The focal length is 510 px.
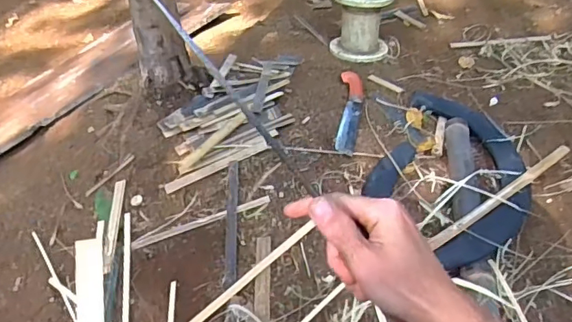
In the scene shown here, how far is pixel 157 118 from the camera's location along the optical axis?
4.296 ft

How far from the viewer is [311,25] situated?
1967 millimetres

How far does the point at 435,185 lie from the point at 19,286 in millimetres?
919

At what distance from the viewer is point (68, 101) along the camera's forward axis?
1.535 m

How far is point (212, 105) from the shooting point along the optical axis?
4.323ft

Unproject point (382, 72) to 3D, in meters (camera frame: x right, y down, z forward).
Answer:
(0.314, -0.286, 1.643)

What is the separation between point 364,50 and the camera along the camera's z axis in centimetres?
171.1

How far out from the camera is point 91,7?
7.751 feet

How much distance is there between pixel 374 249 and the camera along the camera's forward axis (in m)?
0.368

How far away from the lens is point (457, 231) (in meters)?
1.004

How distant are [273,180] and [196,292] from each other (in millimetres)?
303

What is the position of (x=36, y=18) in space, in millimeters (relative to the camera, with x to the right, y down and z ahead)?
(-1082, -622, 2306)

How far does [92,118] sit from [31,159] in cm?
18.6

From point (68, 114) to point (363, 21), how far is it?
3.107 ft

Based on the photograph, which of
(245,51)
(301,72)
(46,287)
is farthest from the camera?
(245,51)

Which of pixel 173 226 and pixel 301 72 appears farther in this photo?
pixel 301 72

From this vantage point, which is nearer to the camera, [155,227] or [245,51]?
[155,227]

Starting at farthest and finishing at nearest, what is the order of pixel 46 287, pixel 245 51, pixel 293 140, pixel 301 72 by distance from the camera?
pixel 245 51 > pixel 301 72 > pixel 293 140 > pixel 46 287

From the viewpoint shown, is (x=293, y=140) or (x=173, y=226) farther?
(x=293, y=140)

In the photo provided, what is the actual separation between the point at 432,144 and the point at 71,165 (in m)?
0.931

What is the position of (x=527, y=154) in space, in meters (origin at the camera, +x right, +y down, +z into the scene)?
(0.632, -0.017, 1.303)

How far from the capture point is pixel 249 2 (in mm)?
2205

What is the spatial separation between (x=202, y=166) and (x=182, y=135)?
0.348ft
